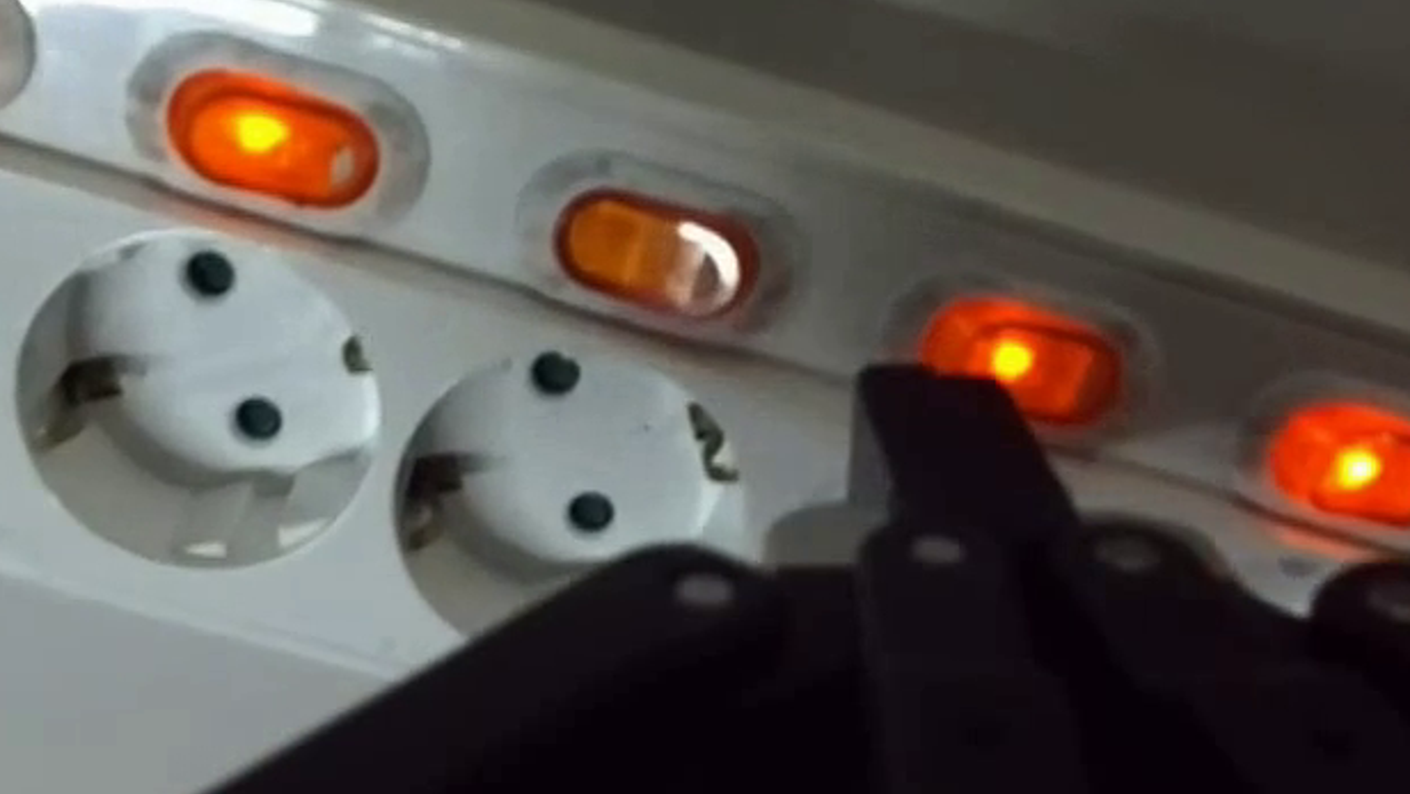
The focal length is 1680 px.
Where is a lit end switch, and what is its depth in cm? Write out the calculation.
Location: (1367, 465)
Opposite edges: (1352, 525), (1381, 405)
Apparent size = √((1381 − 1352)² + (525 − 405)²) = 123 px
Actual size ≈ 1.5 cm
Depth = focal length × actual size / apparent size = 1680 × 1.5 / 123 = 20.5 cm
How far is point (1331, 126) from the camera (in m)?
0.21
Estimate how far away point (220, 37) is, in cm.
17.2
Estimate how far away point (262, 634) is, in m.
0.19
